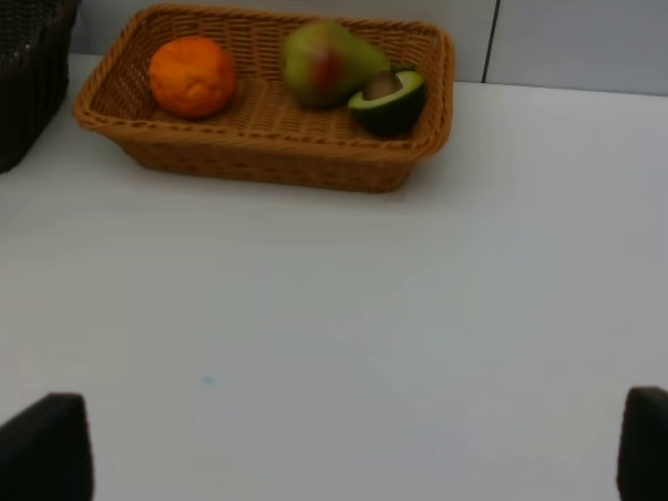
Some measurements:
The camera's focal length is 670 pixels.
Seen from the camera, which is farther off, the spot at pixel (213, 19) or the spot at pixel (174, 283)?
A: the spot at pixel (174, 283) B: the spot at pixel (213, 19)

B

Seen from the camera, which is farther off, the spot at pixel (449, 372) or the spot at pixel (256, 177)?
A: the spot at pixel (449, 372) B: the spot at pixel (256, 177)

B

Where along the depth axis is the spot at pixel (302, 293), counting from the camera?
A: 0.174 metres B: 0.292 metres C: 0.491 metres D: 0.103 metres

C

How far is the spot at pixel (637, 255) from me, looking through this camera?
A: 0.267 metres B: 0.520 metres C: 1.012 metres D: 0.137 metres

B

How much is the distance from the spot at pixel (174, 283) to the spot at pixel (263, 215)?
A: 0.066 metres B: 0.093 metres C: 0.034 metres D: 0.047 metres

B

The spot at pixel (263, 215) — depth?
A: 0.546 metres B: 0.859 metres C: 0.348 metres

A

